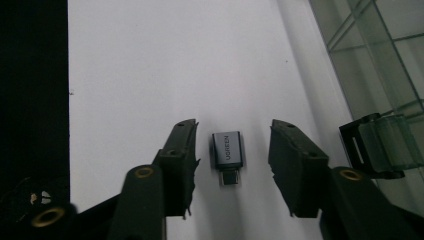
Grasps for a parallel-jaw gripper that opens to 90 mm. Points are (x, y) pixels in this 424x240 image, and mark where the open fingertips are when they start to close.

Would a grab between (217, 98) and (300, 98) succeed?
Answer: No

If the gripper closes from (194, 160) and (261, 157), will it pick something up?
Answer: Yes

